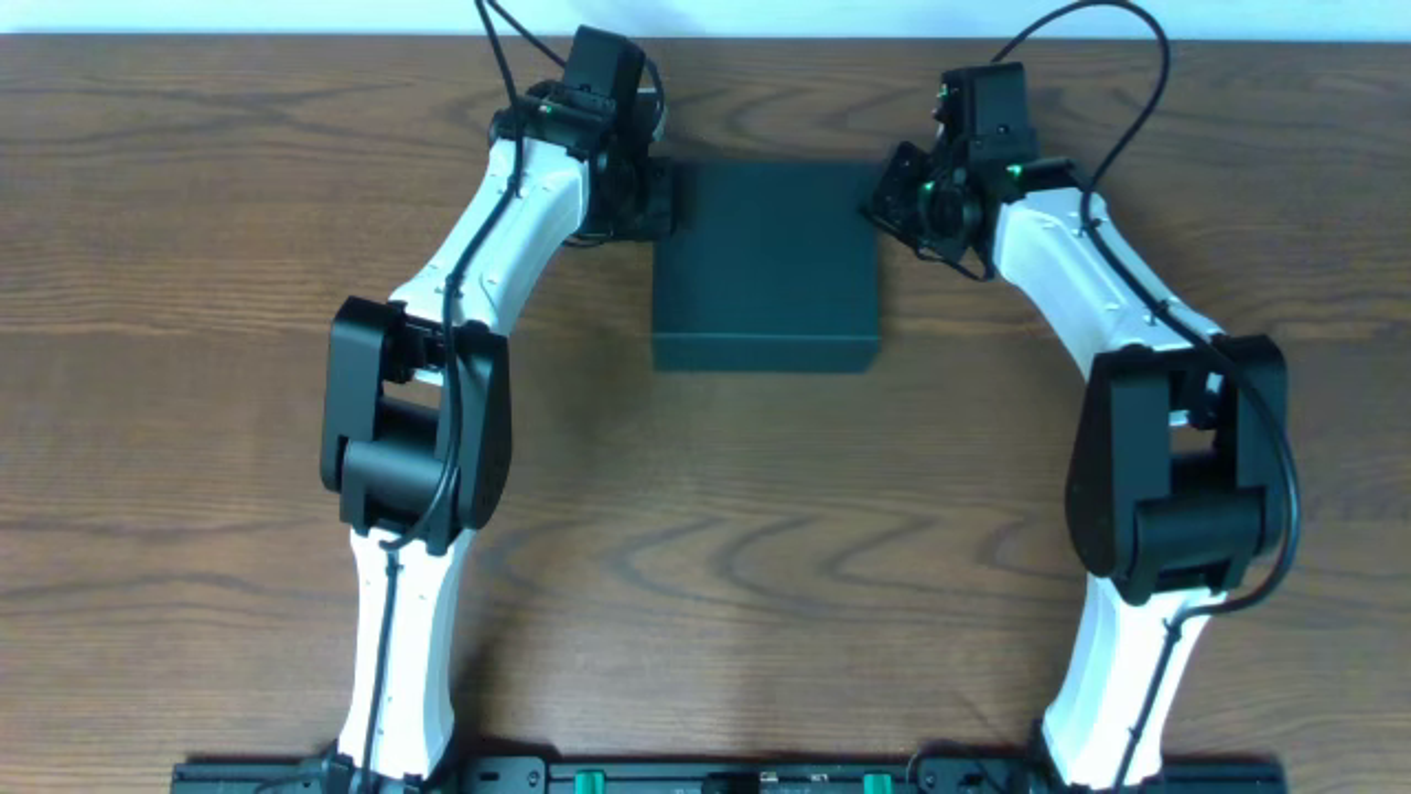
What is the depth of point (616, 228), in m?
0.857
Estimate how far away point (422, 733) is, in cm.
65.6
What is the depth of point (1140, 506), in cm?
51.9
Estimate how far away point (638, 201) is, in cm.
82.5
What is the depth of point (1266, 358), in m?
0.506
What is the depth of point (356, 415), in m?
0.549
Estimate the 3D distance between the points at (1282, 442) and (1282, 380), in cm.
3.2
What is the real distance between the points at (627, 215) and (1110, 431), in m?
0.448
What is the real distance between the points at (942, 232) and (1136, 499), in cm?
35.0
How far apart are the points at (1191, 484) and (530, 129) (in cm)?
45.5
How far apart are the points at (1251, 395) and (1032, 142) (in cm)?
29.0
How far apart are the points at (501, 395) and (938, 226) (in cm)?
40.9
